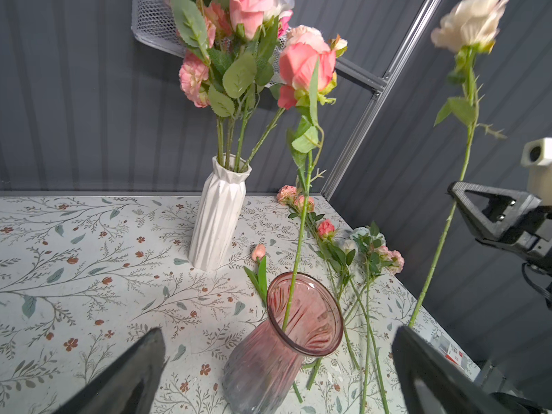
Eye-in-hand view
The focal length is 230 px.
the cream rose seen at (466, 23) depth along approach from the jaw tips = 30.9 cm.
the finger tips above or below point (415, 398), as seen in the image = Above.
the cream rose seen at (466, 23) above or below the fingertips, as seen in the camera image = Above.
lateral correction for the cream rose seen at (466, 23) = Right.
